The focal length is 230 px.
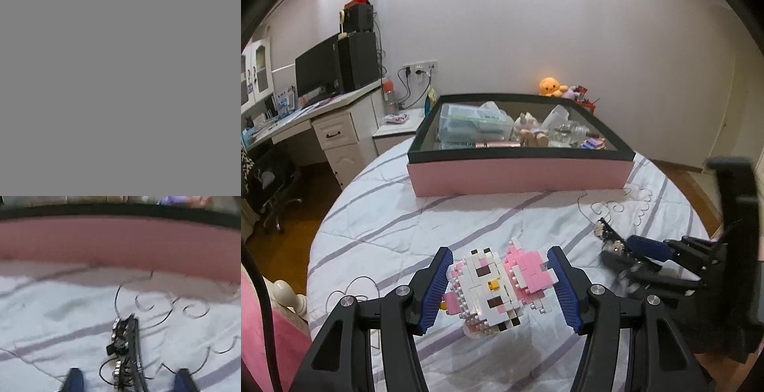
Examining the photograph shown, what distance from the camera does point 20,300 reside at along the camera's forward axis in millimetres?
166

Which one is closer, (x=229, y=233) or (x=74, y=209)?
(x=229, y=233)

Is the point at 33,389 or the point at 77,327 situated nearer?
the point at 33,389

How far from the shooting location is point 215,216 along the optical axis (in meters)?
0.134

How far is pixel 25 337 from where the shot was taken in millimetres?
140

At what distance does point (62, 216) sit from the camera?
165 millimetres

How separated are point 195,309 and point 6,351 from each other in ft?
0.415

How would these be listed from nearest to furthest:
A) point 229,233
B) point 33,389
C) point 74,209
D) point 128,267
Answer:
1. point 33,389
2. point 229,233
3. point 74,209
4. point 128,267

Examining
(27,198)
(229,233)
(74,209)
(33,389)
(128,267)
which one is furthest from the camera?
(27,198)

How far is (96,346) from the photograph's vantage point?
0.131 meters

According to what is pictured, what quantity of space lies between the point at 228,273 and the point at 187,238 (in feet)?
0.137

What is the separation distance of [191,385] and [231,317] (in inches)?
2.57

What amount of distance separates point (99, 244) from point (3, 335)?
9.8 cm

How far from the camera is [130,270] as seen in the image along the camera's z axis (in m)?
0.178

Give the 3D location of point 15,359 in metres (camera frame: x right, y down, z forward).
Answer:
(-0.066, 0.039, 0.128)

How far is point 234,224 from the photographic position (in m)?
0.132

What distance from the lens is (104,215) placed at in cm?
15.6

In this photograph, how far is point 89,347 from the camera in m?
0.131

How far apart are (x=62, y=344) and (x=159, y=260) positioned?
0.092 m

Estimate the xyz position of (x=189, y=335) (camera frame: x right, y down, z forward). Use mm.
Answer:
(41, 24, 129)

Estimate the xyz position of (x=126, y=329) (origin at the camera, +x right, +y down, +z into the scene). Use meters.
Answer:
(0.003, 0.020, 0.132)

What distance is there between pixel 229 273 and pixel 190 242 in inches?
1.52

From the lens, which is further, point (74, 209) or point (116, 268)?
point (116, 268)
